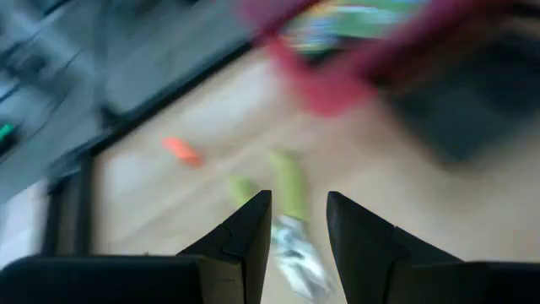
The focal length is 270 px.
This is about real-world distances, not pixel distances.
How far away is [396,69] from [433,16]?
4.8cm

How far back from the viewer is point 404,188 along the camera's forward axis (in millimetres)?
223

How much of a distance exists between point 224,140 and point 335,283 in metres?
0.198

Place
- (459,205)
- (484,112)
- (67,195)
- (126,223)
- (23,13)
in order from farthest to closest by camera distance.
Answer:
(23,13)
(67,195)
(126,223)
(484,112)
(459,205)

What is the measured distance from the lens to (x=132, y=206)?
33.8cm

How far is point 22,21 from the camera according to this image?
104.27 inches

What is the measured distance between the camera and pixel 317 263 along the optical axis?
22.2 centimetres

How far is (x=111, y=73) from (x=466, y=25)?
250.0cm

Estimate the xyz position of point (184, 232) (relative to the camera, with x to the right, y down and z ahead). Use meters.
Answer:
(-0.094, 0.082, 0.289)

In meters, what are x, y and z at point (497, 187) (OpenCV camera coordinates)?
(0.165, 0.023, 0.198)

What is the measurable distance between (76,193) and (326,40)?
15.00 inches

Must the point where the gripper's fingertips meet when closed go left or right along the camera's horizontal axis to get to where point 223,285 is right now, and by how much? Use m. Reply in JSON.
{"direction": "left", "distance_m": 0.018}

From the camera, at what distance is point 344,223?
85 millimetres

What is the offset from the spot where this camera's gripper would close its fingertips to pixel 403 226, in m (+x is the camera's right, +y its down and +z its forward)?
(0.091, 0.036, 0.100)

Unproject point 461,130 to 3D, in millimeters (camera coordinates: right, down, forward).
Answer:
(156, -20, 224)

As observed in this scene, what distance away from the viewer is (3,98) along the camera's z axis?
2.605 metres

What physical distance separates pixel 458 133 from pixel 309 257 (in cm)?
16.0

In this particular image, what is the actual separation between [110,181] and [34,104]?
3191mm

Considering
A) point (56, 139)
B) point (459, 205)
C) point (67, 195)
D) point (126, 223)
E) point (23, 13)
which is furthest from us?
point (23, 13)

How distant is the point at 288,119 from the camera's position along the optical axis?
1.003 feet

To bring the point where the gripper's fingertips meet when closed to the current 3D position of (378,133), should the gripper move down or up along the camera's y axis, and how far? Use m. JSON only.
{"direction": "up", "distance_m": 0.039}

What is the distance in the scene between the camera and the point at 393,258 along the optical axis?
5.8cm

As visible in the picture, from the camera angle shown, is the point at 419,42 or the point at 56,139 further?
the point at 56,139

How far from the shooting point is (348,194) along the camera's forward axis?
0.239 metres

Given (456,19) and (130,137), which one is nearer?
(456,19)

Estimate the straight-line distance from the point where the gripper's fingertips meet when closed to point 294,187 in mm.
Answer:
149
